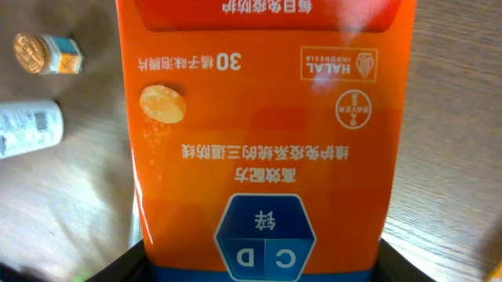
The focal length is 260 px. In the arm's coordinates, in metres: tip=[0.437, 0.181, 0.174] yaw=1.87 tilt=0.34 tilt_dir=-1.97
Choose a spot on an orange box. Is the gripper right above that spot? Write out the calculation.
Orange box: at (265, 86)
Going straight down, the gripper lands at: (295, 138)
Error right in the picture ≈ 0.011 m (measured parallel to the ground, though from here the point appears left of the landing spot)
Error up in the picture ≈ 0.054 m
Picture right, in the arm's axes = (cos(yaw), sin(yaw)) = (cos(1.87), sin(1.87)) = (-0.295, 0.956)
Picture up, in the arm's axes = (-sin(yaw), cos(yaw)) = (-0.956, -0.295)
Move = error right * picture right + error up * picture up = 0.011 * (-0.295, 0.956) + 0.054 * (-0.956, -0.295) = (-0.055, -0.005) m
Target = tip + move = (0.437, 0.181) + (-0.055, -0.005) = (0.382, 0.176) m
Distance to move = sqrt((-0.055)^2 + (-0.005)^2) = 0.055 m
Lined up (within 0.02 m)? 0.055 >= 0.02, so no
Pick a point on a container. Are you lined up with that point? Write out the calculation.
Container: at (30, 117)
Going straight down, the gripper lands at: (295, 138)
Error right in the picture ≈ -0.319 m
Error up in the picture ≈ 0.014 m
Picture right, in the arm's axes = (cos(yaw), sin(yaw)) = (cos(1.87), sin(1.87)) = (-0.295, 0.956)
Picture up, in the arm's axes = (-sin(yaw), cos(yaw)) = (-0.956, -0.295)
Move = error right * picture right + error up * picture up = -0.319 * (-0.295, 0.956) + 0.014 * (-0.956, -0.295) = (0.081, -0.309) m
Target = tip + move = (0.437, 0.181) + (0.081, -0.309) = (0.518, -0.128) m
Distance to move = sqrt(0.081^2 + (-0.309)^2) = 0.319 m
Lined up (within 0.02 m)? 0.319 >= 0.02, so no
